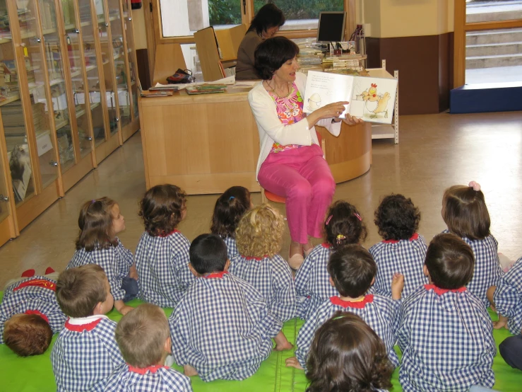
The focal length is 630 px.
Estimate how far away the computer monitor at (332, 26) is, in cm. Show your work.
Edge pixels: (331, 11), (331, 42)
Actual span ≈ 31.5 cm
Span in the image = 42 − 11 = 31 px
Depth = focal length × actual span ÷ span in the image = 630 × 31.5 ÷ 31 = 640.2 cm
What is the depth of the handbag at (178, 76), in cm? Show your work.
Edge pixels: (166, 79), (194, 78)
Actual span ≈ 25.6 cm
Span in the image = √((194 − 166)² + (79 − 78)²) = 28 px
Depth = focal length × actual span ÷ span in the image = 630 × 25.6 ÷ 28 = 576.0 cm
